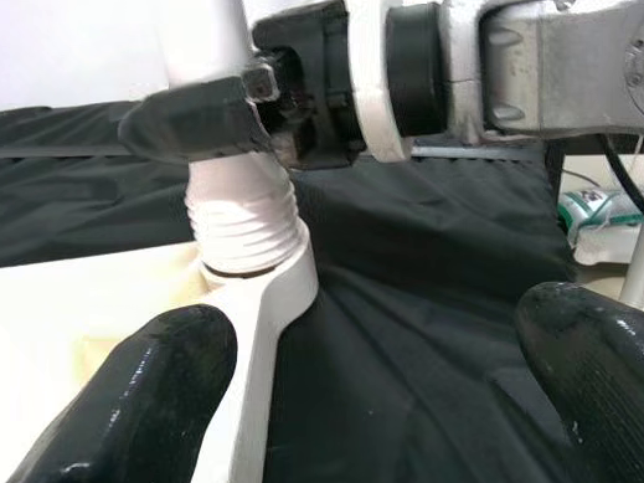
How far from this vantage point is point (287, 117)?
0.18 metres

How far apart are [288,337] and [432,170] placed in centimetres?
16.7

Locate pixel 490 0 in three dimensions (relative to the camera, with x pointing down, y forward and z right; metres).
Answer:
(-0.074, 0.152, 0.052)

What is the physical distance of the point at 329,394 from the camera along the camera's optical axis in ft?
0.75

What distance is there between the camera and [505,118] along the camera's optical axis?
16.8 centimetres

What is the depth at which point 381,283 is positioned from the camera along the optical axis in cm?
28.0

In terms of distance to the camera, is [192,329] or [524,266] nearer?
[192,329]

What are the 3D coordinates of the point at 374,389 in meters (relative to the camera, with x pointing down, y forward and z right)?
(0.067, 0.229, 0.024)

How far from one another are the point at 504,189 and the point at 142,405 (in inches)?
11.64

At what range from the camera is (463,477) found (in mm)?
192

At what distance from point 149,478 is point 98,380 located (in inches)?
0.61

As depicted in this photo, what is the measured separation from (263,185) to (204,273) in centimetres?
5.4

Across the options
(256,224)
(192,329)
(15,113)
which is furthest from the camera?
(15,113)

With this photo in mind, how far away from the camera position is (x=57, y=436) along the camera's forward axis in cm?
6.2

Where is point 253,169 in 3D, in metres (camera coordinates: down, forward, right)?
(-0.032, 0.223, -0.030)

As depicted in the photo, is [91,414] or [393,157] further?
[393,157]

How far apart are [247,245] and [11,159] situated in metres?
0.39

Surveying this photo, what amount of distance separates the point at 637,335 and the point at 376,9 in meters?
0.13

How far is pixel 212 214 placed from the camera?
9.17 inches

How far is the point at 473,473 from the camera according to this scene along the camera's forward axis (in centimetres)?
19.3

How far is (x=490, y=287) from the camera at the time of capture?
26.0cm

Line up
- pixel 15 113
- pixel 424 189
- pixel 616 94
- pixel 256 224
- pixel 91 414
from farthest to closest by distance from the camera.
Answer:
1. pixel 15 113
2. pixel 424 189
3. pixel 256 224
4. pixel 616 94
5. pixel 91 414

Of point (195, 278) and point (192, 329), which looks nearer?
point (192, 329)
